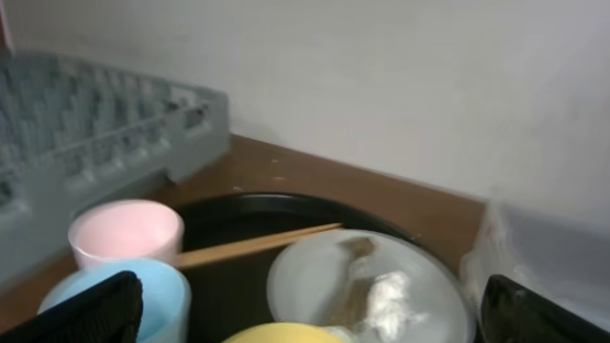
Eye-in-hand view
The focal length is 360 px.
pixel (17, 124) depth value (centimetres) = 57.3
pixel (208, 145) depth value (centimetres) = 58.0
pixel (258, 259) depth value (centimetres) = 39.0
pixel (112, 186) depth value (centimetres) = 41.3
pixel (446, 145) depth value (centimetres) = 58.3
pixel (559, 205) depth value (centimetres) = 55.2
